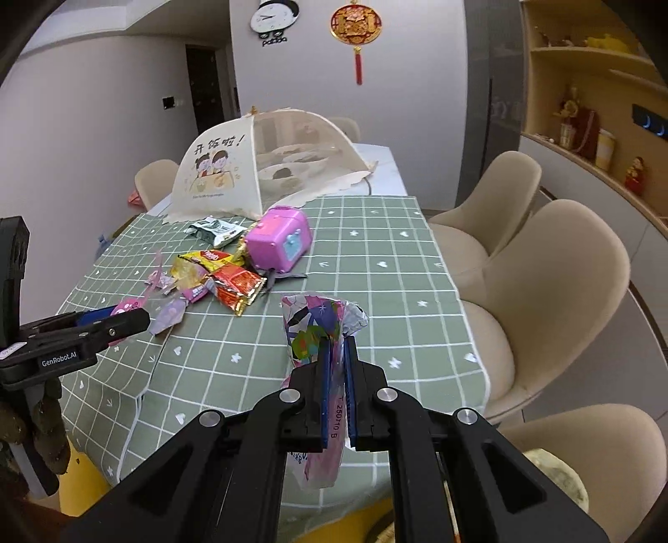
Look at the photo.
Of the pink cartoon pouch at (317, 330) and the surface at (517, 265), the more remote from the camera is the surface at (517, 265).
Of the surface at (158, 222) and the surface at (297, 381), the more remote from the camera is the surface at (158, 222).
Of the surface at (270, 116) and the surface at (270, 338), the more remote from the camera is the surface at (270, 116).
Of the surface at (362, 91) and the surface at (319, 238), the more remote from the camera is the surface at (362, 91).
The distance separating the surface at (517, 265) and the pink cartoon pouch at (317, 330) is roughly 72.6cm.
